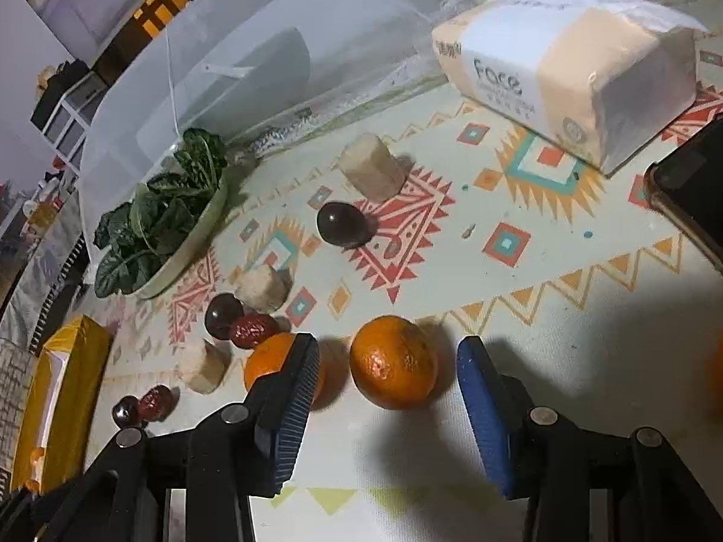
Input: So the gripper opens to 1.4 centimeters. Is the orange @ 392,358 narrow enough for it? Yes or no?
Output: No.
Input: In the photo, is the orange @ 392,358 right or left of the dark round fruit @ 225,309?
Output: Right.
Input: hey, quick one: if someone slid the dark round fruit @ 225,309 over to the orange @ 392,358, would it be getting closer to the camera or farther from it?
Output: Closer.
